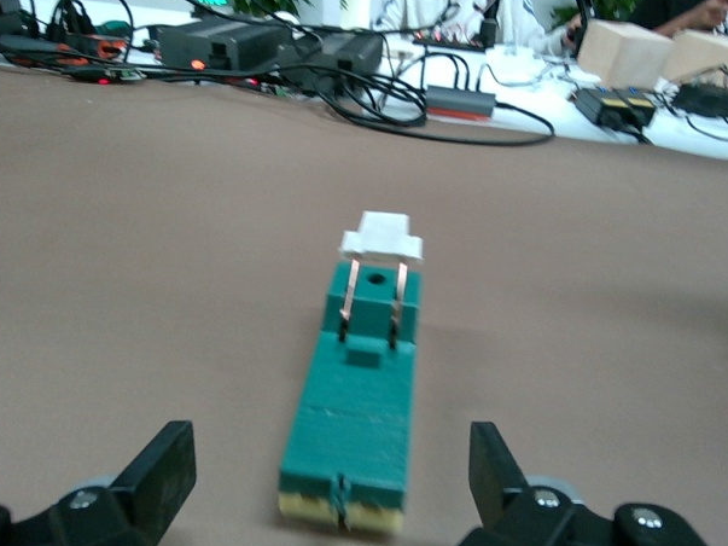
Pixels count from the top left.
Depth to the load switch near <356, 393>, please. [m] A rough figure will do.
0.18 m
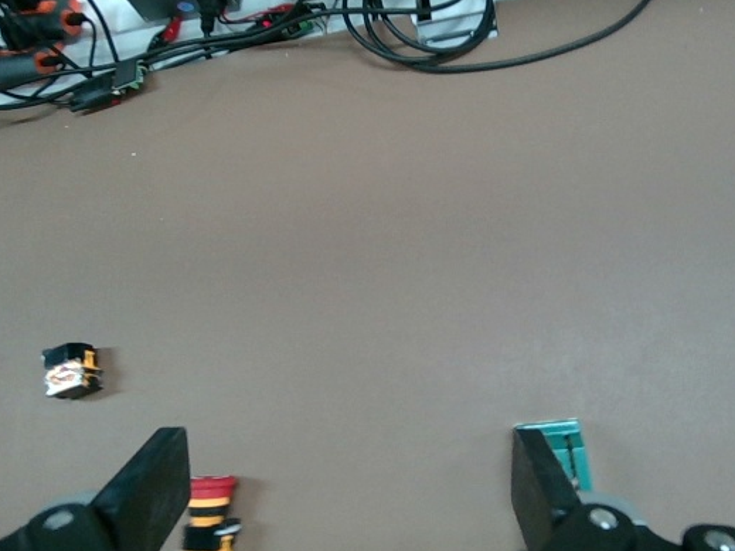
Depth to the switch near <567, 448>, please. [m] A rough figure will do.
0.35 m
